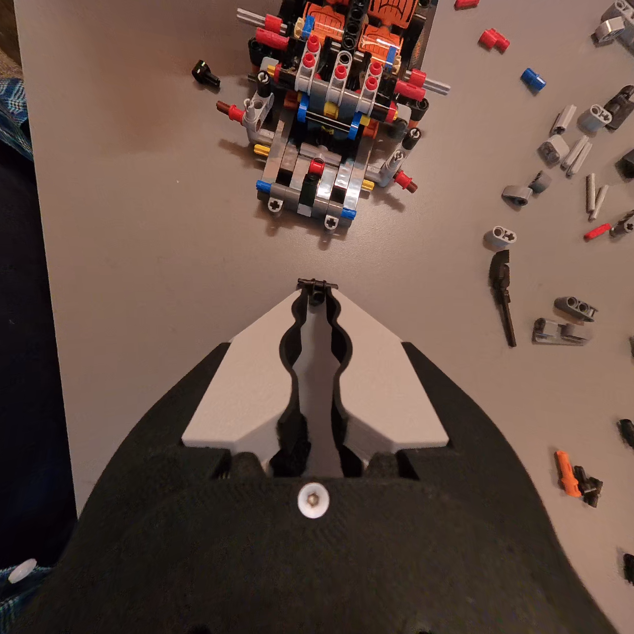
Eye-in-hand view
Input: Check whether the distance from the camera to point column 411, row 476 is below 0.04 m. Return a boolean.
Output: False
Input: Check whether the distance from the camera to point column 494, row 267 is below 0.1 m. Return a boolean.
Output: False
Input: Check whether the distance from the camera to point column 9, row 251 is below 0.1 m. Return a boolean.
Output: False
Input: Check whether the distance from the camera to point column 491, row 296 is below 0.07 m. Return a boolean.
Output: False
Input: Check whether the distance from the camera to point column 303, row 187 is below 0.07 m. Return a boolean.
Output: False
